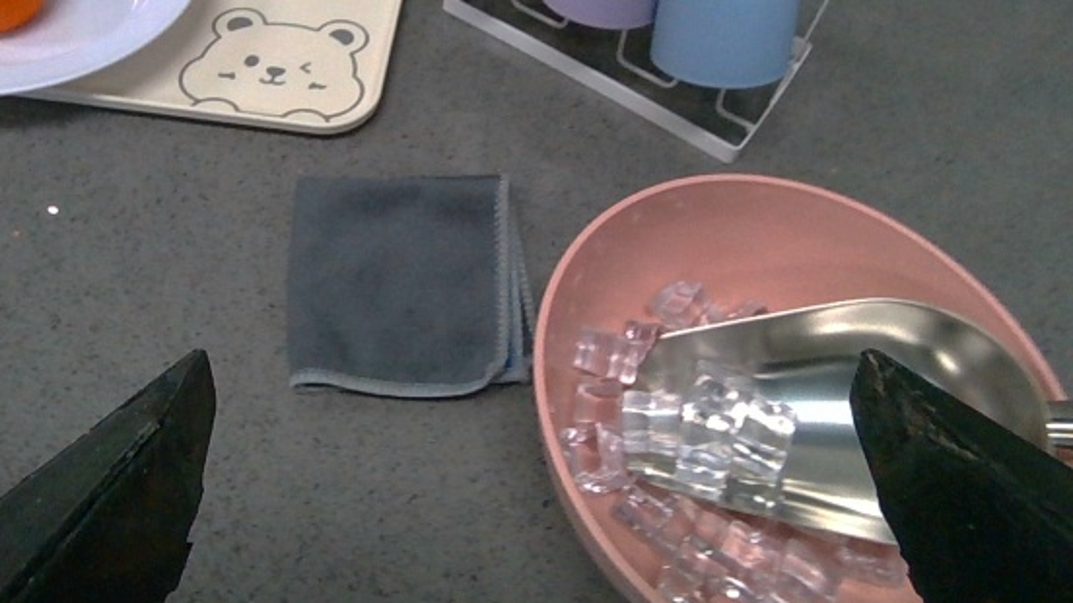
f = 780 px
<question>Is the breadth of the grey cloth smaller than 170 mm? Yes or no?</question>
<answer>Yes.</answer>
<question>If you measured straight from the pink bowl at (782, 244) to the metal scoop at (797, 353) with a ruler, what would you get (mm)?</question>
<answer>As the crow flies, the pink bowl at (782, 244) to the metal scoop at (797, 353) is 58 mm.</answer>
